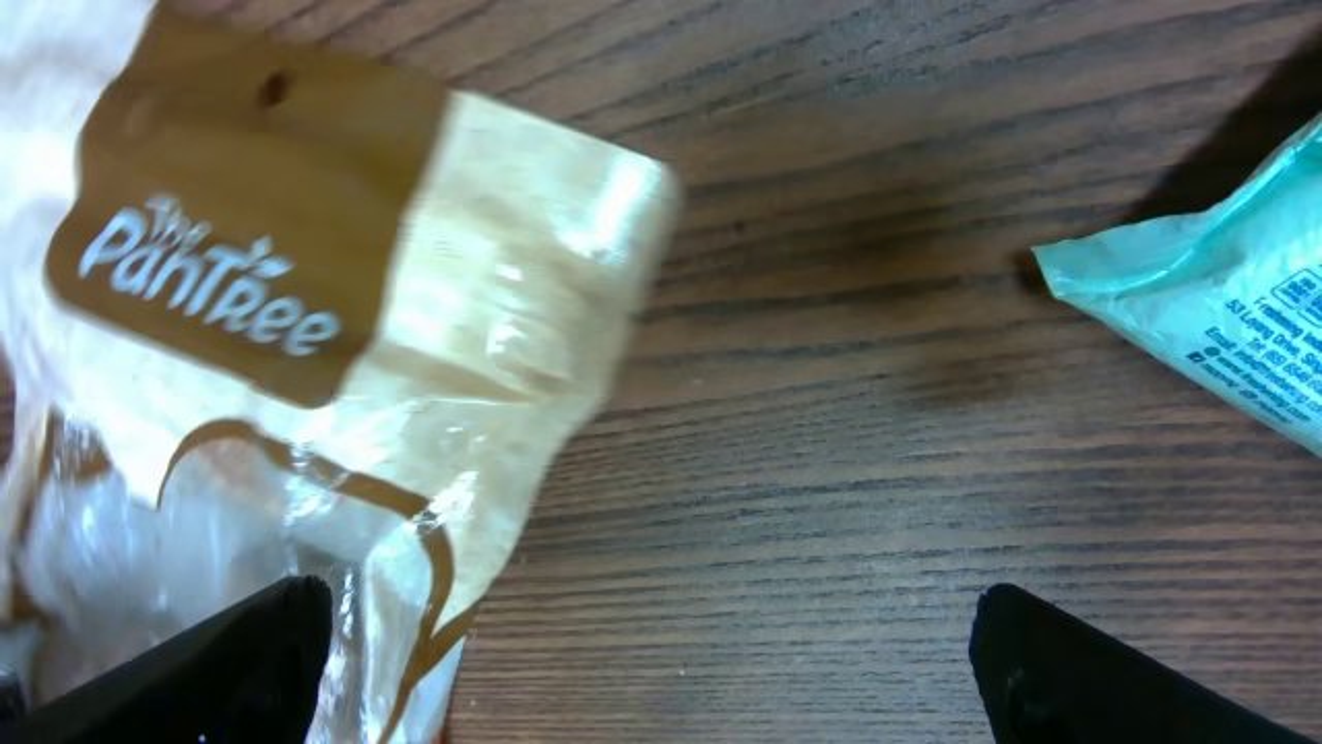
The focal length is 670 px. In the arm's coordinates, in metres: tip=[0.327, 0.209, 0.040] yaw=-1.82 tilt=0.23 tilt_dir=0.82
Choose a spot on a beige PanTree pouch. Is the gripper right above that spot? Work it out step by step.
Beige PanTree pouch: pixel (327, 257)
Spot straight below the gripper: (702, 466)
Gap right in the image ≈ -0.079 m
Gap up in the image ≈ 0.041 m
Image right, in the arm's axes = (cos(yaw), sin(yaw)) = (cos(-1.82), sin(-1.82)) = (-0.247, -0.969)
Image up, in the arm's axes = (-sin(yaw), cos(yaw)) = (0.969, -0.247)
Move = gap right · image right + gap up · image up = -0.079 · (-0.247, -0.969) + 0.041 · (0.969, -0.247) = (0.059, 0.066) m
Target = tip + move = (0.327, 0.209) + (0.059, 0.066) = (0.386, 0.275) m
Distance to move = √(0.059² + 0.066²) = 0.089 m
Lined up (within 0.02 m)? 0.089 ≥ 0.02, so no
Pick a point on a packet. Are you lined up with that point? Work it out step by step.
Packet: pixel (1201, 282)
Spot straight below the gripper: (702, 466)
Gap right in the image ≈ 0.069 m
Gap up in the image ≈ 0.046 m
Image right, in the arm's axes = (cos(yaw), sin(yaw)) = (cos(-1.82), sin(-1.82)) = (-0.247, -0.969)
Image up, in the arm's axes = (-sin(yaw), cos(yaw)) = (0.969, -0.247)
Move = gap right · image right + gap up · image up = 0.069 · (-0.247, -0.969) + 0.046 · (0.969, -0.247) = (0.028, -0.078) m
Target = tip + move = (0.327, 0.209) + (0.028, -0.078) = (0.355, 0.131) m
Distance to move = √(0.028² + (-0.078)²) = 0.083 m
Lined up (within 0.02 m)? 0.083 ≥ 0.02, so no
